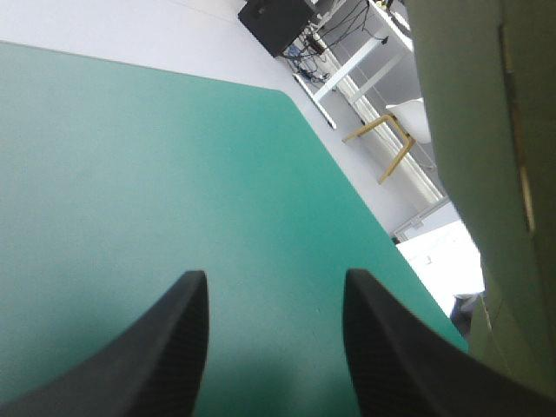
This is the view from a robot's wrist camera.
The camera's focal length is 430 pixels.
(1) The surface at <145, 393> is it farther from camera than the surface at <353, 339>?
Solution: no
(2) Say the depth of the surface at <462, 396>. Give it in m.
Solution: 0.063m
(3) how much further is the surface at <191, 338> than the surface at <99, 394> from the cam
Give it in m.
Solution: 0.034m
(4) Depth reading at the surface at <168, 397> in m?
Solution: 0.080m
